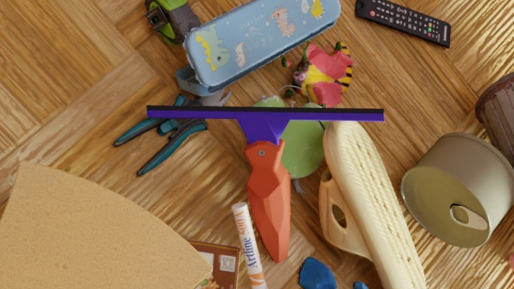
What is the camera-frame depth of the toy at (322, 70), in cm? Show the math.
Edge pixels: (283, 96), (346, 46)
Physical size parallel to the image plane ≈ 9.5 cm
Size in pixels = √((346 - 283)² + (96 - 46)²) = 80 px
Focal length ≈ 840 px
Distance = focal length × physical size / size in pixels = 840 × 9.5 / 80 = 99.8 cm
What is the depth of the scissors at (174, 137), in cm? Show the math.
Edge pixels: (138, 169), (227, 101)
Physical size parallel to the image plane ≈ 12.2 cm
Size in pixels = √((227 - 138)² + (169 - 101)²) = 112 px
Distance = focal length × physical size / size in pixels = 840 × 12.2 / 112 = 91.5 cm
